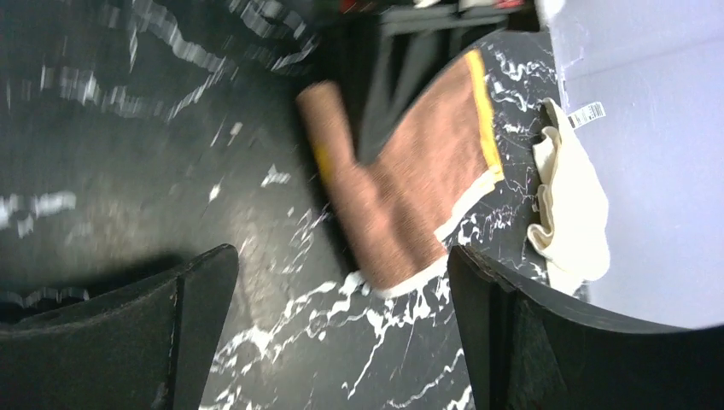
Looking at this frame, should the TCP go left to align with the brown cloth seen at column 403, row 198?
nope

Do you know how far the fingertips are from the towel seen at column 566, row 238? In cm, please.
About 39.2 centimeters from the towel seen at column 566, row 238.

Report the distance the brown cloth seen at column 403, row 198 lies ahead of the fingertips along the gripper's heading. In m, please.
Around 0.066 meters to go.

